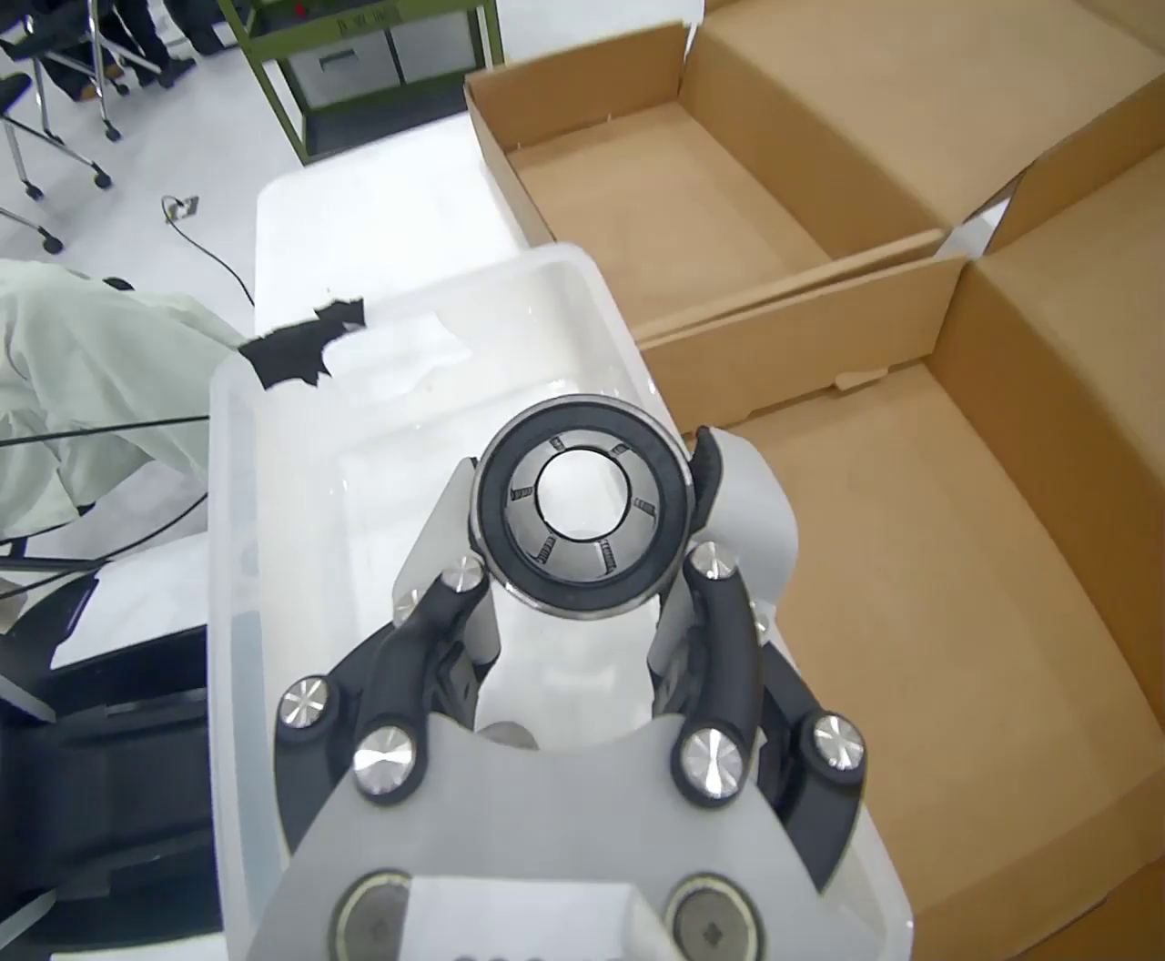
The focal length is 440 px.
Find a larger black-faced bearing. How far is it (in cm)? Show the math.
Position in the image: (568, 569)
Edge pixels: (563, 615), (599, 396)
Span in the image = √((599 - 563)² + (615 - 396)²) = 222 px
Actual span ≈ 4.9 cm
Depth = focal length × actual span / span in the image = 440 × 4.9 / 222 = 9.7 cm
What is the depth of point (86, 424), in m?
0.454
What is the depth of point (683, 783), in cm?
5.5
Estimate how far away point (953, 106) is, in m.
0.248
